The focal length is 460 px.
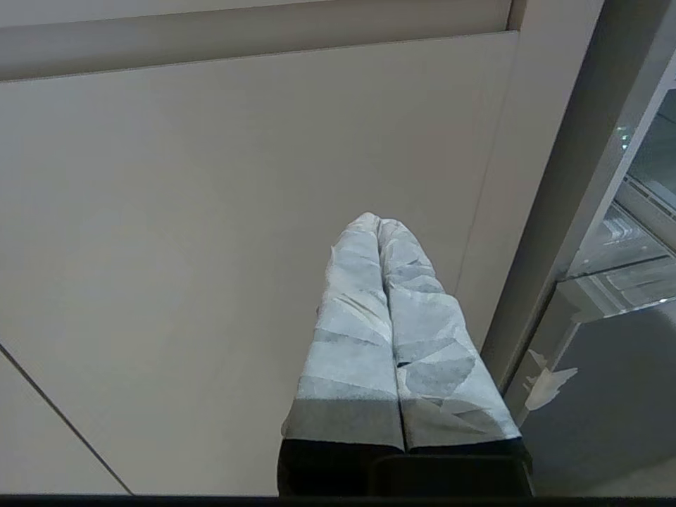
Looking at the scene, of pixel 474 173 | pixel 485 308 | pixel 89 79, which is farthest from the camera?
pixel 485 308

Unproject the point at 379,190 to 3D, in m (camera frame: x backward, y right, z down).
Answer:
(-0.410, 0.036, -0.056)

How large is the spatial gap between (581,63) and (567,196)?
5.23 inches

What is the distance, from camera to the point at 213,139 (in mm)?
336

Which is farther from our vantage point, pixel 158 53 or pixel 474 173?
pixel 474 173

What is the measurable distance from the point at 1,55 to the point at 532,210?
49.5cm

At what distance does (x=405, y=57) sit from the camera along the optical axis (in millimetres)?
343

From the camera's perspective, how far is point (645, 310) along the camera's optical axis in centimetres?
52.6

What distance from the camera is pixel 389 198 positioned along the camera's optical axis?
0.420 meters

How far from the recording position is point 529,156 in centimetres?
44.5

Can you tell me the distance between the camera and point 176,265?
40.4 cm

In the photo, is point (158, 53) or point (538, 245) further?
point (538, 245)

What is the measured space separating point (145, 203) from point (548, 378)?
0.532 m

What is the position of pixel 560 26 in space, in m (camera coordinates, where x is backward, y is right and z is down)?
(-0.362, 0.175, -0.179)

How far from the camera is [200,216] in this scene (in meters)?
0.377

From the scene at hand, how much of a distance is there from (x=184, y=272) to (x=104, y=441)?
0.289 metres

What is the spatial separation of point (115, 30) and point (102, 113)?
0.053 metres

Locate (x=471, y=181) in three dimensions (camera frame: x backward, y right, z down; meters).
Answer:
(-0.441, 0.127, -0.069)

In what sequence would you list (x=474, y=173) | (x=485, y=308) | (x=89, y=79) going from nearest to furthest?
1. (x=89, y=79)
2. (x=474, y=173)
3. (x=485, y=308)

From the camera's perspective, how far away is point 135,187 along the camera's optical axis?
1.120ft

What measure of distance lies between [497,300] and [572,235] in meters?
0.133

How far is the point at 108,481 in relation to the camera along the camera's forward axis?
1.994 ft
